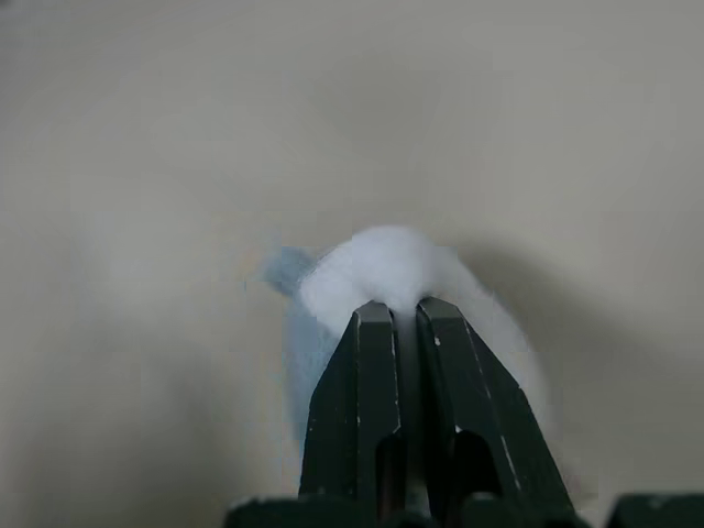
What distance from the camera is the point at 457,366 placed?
6.9 cm

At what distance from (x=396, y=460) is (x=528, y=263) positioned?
0.348 feet

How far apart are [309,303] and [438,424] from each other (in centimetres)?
5.1

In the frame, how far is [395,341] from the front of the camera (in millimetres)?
78

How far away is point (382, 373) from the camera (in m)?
0.068

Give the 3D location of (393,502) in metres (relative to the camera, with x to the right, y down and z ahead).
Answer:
(0.007, 0.035, 0.063)

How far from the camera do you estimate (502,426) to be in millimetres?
61

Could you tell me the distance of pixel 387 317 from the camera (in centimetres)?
8.4

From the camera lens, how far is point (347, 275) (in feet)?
0.339

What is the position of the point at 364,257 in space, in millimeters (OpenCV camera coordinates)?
(4, -1, 103)

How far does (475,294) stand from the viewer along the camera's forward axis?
11.1cm

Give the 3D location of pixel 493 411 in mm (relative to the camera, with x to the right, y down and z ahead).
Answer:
(21, 22, 63)

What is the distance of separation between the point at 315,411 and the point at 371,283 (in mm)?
39

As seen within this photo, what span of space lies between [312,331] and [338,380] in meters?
0.038

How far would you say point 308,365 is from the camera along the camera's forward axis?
4.22 inches

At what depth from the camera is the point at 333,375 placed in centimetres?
7.1
